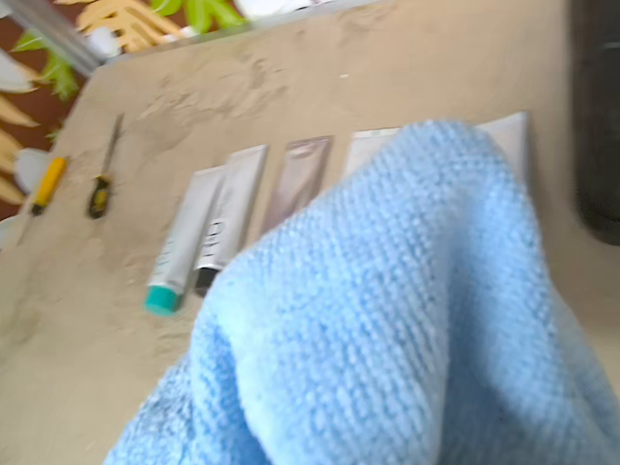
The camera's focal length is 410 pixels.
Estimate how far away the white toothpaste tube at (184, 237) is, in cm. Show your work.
Actual size ≈ 16.0 cm
Edge pixels: (156, 313), (211, 168)
Size in the image = √((211 − 156)² + (313 − 168)²) = 155 px
Distance from the camera = focal length × actual size / size in the image = 410 × 16.0 / 155 = 42.3 cm
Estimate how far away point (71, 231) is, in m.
0.551
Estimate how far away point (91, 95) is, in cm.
69.3
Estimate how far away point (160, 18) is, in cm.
64.5
